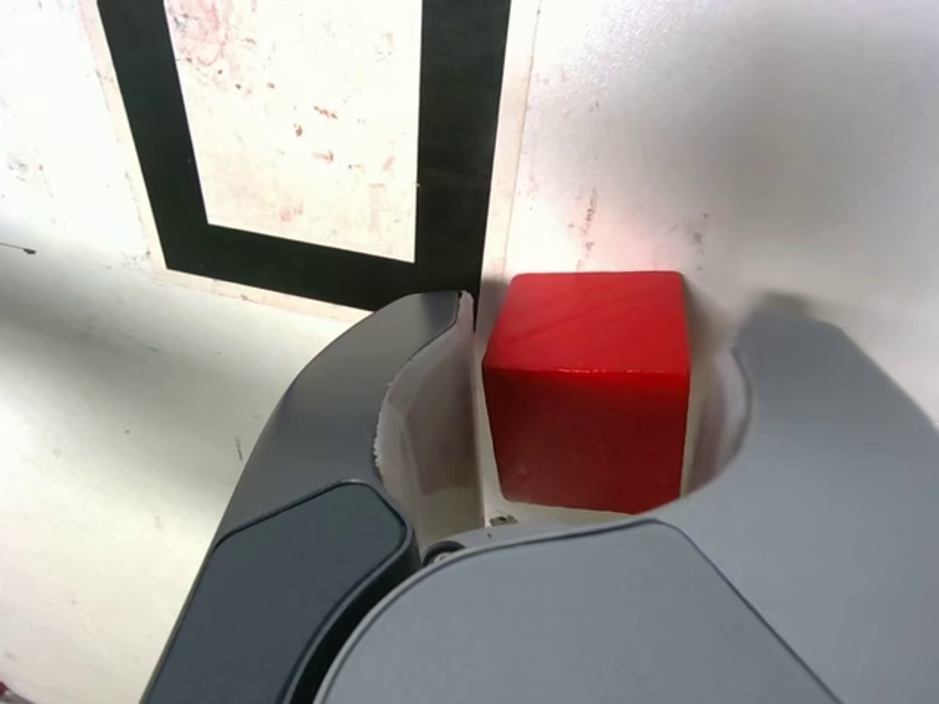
> I'm about to grab the red cube near 592,385. How wide is it?
39 mm
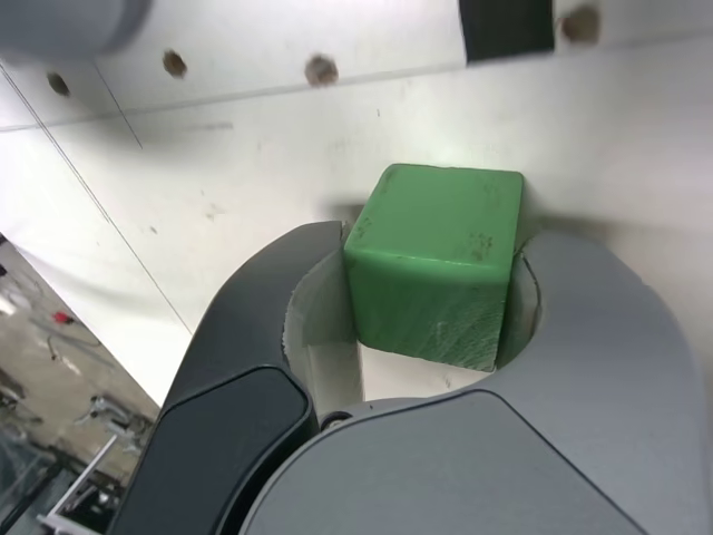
> I'm about to grab the green cube near 440,255. How wide is it?
39 mm
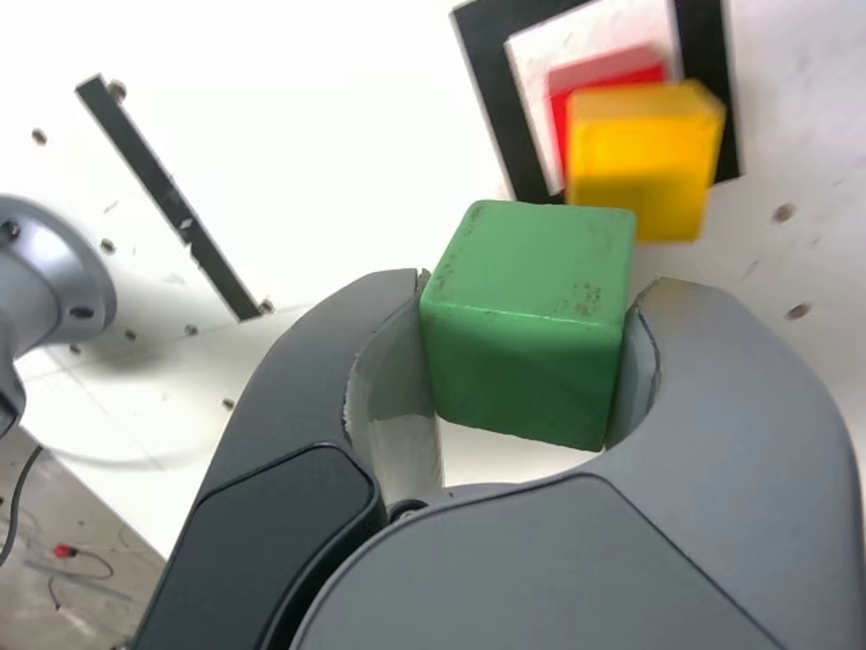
> I'm about to grab the yellow cube near 643,157. How wide is it?
42 mm
